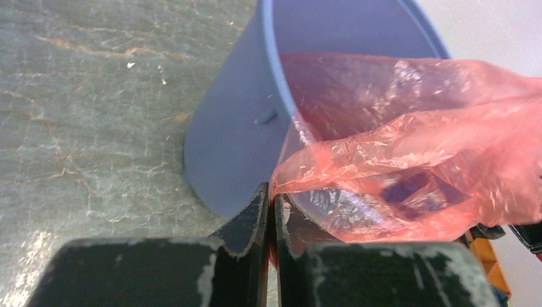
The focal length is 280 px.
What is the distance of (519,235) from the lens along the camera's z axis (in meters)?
0.247

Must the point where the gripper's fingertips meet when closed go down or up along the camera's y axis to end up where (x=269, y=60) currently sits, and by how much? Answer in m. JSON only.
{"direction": "up", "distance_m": 0.068}

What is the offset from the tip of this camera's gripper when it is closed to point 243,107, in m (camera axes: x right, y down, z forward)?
(-0.021, -0.052, 0.046)

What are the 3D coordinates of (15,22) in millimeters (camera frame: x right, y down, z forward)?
(-301, -153, 319)

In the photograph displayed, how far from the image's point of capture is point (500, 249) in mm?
734

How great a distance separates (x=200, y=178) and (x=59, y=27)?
0.263 m

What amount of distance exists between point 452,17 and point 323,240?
765 millimetres

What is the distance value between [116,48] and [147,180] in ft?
0.609

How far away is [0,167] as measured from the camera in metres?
0.278

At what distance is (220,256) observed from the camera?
0.120 feet

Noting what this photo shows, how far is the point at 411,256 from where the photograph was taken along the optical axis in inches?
1.27

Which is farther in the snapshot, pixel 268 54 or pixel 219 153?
pixel 219 153

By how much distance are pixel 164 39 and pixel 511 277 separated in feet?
3.145

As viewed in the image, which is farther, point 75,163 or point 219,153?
point 75,163

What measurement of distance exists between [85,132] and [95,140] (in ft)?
0.047

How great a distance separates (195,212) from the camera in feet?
1.220

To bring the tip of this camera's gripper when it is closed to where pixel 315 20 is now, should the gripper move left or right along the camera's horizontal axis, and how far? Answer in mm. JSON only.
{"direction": "right", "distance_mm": 44}

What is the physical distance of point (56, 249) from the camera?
0.284m

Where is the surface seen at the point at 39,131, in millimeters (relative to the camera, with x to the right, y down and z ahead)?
(-262, -26, 303)

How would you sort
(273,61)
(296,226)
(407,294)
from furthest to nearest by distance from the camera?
(273,61) → (296,226) → (407,294)

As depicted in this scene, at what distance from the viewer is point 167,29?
16.63 inches

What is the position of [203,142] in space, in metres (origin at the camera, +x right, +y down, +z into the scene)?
(-0.073, -0.012, 0.282)

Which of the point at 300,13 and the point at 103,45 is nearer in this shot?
the point at 300,13

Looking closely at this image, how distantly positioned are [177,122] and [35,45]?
7.07 inches

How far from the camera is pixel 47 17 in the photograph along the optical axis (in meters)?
0.338

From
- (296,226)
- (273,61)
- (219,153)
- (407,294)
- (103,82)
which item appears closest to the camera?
(407,294)

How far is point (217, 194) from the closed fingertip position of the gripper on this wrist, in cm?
15.9
